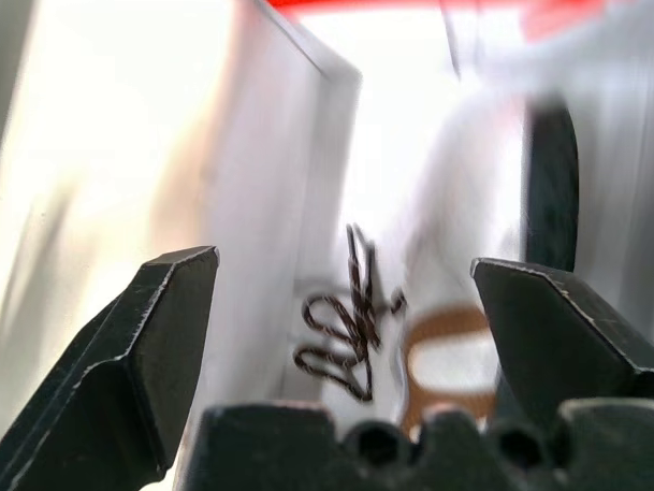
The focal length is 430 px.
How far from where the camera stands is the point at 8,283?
0.284m

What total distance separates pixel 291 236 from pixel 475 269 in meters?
0.128

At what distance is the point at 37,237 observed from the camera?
0.278 meters

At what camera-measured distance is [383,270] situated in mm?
202

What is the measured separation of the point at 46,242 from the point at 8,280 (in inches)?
1.71

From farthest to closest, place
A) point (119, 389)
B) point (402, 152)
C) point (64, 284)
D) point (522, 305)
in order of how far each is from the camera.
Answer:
1. point (64, 284)
2. point (402, 152)
3. point (522, 305)
4. point (119, 389)

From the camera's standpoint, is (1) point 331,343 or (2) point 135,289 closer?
(2) point 135,289

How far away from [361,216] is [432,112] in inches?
2.29

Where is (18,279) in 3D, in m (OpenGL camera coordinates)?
(-0.209, -0.023, -0.281)

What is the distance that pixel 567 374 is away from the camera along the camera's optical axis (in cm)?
7.3

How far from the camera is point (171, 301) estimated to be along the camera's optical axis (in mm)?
73

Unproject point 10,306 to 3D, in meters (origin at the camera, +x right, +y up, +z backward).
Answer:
(-0.216, -0.042, -0.282)

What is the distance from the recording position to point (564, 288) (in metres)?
0.077

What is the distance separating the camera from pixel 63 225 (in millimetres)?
271

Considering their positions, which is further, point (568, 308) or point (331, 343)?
point (331, 343)

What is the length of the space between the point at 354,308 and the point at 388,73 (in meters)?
0.114

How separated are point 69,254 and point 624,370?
293mm

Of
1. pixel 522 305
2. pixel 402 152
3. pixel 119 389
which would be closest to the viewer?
pixel 119 389

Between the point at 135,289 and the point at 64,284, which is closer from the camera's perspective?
the point at 135,289

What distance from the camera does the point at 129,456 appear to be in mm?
63

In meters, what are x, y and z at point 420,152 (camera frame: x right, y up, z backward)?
(0.043, 0.043, -0.196)

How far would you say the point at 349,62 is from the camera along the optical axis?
0.213 meters
